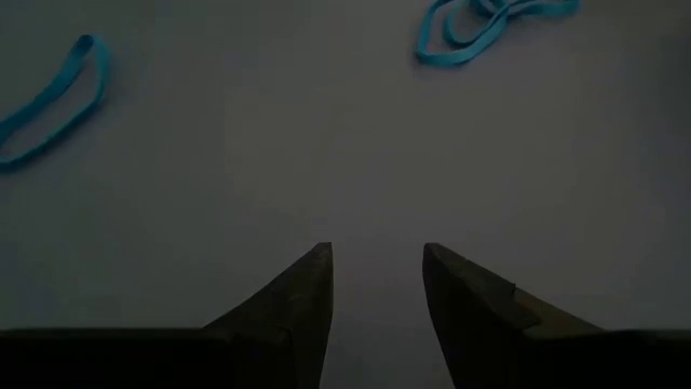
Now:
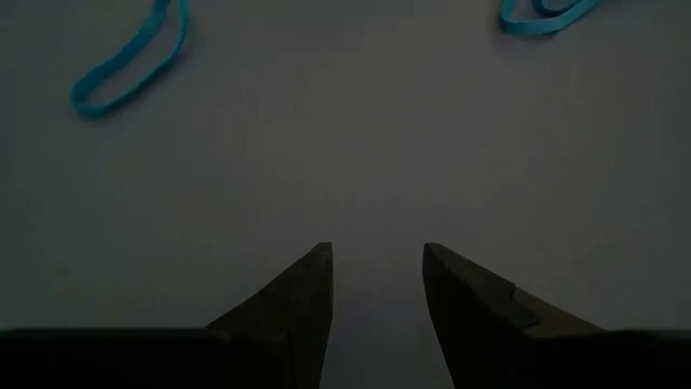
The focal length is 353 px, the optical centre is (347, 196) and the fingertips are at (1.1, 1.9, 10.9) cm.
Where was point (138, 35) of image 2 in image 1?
[52, 84]
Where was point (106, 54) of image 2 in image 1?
[14, 106]
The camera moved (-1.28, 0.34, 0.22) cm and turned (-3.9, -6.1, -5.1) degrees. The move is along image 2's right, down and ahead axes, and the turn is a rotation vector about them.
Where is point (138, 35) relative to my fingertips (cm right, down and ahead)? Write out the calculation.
In image 1: (52, 84)
Lens distortion: small
Corrected for the turn = (52, 84) rotated by (3.9, 6.1, 5.1) degrees = (116, 44)
Shift in x = 116 − 138 = -22 px
Pixels from centre = 116 − 347 = -231 px
Depth = (focal length × move right − pixels from centre × move ahead) / shift = (353 × (-1.28) − (-231) × 0.22) / (-22) = (-451.84 − (-50.82)) / (-22) = -401.02 / (-22) = 18.2 cm
Right of the camera ≈ -10.9 cm
Down from the camera ≈ -8.4 cm
Offset = (right, down, depth) − fingertips = (-10.9, -8.4, 18.2) − (1.1, 1.9, 10.9) = (-12.0, -10.3, 7.3) cm
Would the fingertips close on that exact spot? no
